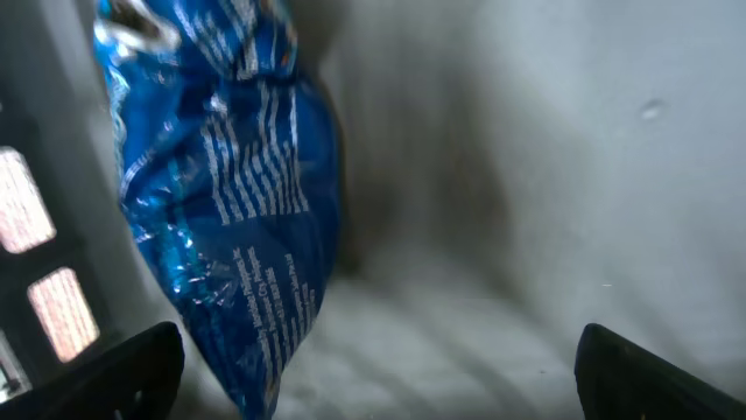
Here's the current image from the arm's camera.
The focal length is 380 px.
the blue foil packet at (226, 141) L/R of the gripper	left
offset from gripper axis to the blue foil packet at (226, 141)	3.4cm left; 4.8cm up
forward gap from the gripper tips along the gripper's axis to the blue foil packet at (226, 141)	1.6cm
